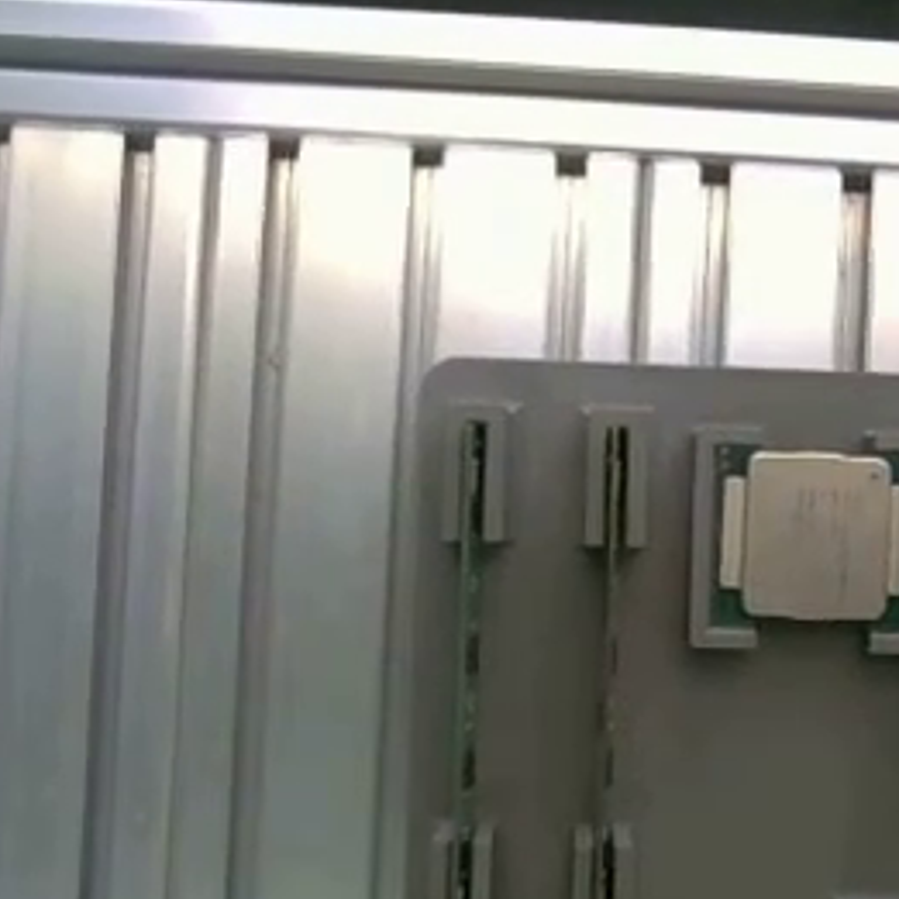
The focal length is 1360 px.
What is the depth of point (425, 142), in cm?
37.6
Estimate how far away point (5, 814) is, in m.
0.36
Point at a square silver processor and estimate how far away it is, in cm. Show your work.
Position in the image: (814, 535)
Opposite edges: (723, 533), (892, 540)
Apparent size = sqrt((892 - 723)**2 + (540 - 533)**2) = 169 px
Actual size ~ 4.4 cm
Distance = focal length * actual size / apparent size = 1360 * 4.4 / 169 = 35.4 cm
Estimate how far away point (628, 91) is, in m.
0.38
